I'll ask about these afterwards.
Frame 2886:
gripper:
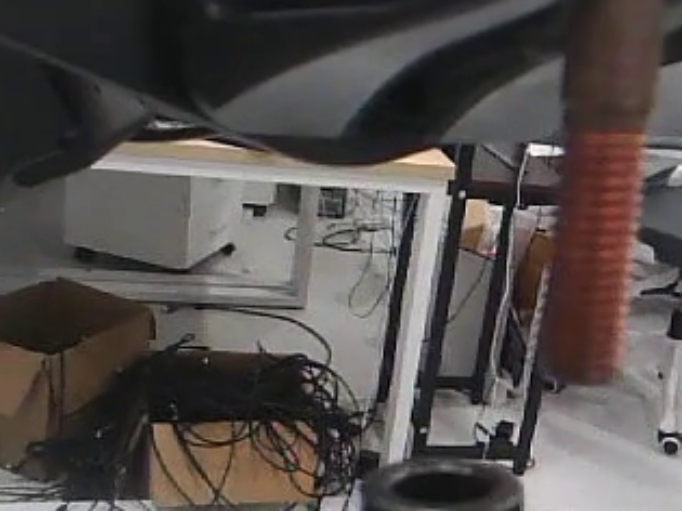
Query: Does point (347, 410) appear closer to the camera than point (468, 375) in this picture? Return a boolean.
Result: True
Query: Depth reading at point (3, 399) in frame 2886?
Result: 2.09 metres.
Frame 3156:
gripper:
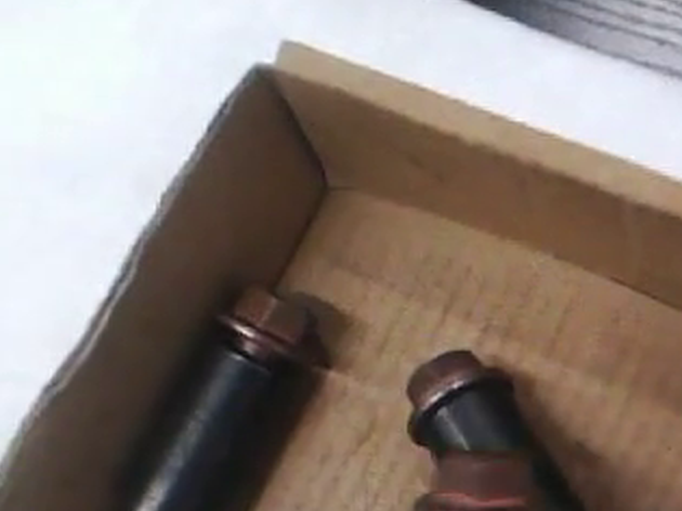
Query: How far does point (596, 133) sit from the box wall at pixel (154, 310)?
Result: 0.09 metres.
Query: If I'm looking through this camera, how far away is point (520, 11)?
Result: 0.21 metres.
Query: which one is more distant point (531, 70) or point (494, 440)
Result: Point (531, 70).
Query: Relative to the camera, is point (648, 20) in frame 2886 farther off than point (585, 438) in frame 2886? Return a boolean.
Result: False
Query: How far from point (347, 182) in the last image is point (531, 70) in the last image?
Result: 0.04 metres.
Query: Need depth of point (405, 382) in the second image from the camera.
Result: 0.20 metres.
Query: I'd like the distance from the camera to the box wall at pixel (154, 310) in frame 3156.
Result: 0.19 metres.
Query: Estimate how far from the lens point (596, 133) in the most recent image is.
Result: 0.20 metres.
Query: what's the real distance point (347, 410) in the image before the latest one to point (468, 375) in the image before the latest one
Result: 0.53 metres.
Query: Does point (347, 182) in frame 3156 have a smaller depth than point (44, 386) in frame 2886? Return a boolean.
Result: True
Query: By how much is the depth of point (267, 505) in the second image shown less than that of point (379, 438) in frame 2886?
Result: 2.04 metres.
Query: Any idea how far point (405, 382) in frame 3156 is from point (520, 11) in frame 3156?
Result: 0.08 metres.
